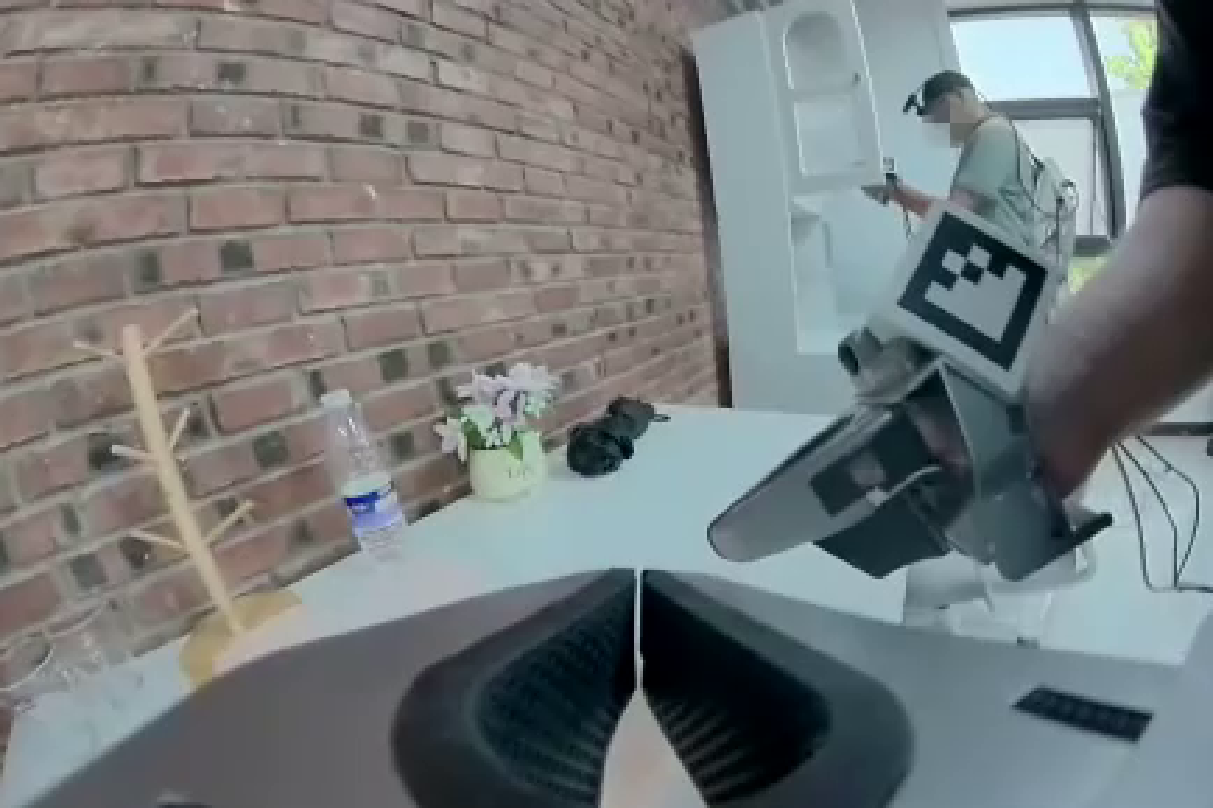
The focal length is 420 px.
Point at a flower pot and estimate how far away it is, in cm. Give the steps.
Position in the image: (510, 471)
Opposite edges: (470, 483), (544, 457)
Size in the image = sqrt((544 - 470)^2 + (483 - 457)^2) = 78 px
True size: about 12.2 cm
Distance from the camera = focal length * true size / size in the image = 420 * 12.2 / 78 = 65.7 cm
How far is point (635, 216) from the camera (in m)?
1.099
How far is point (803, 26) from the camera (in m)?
1.090
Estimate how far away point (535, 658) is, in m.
0.067
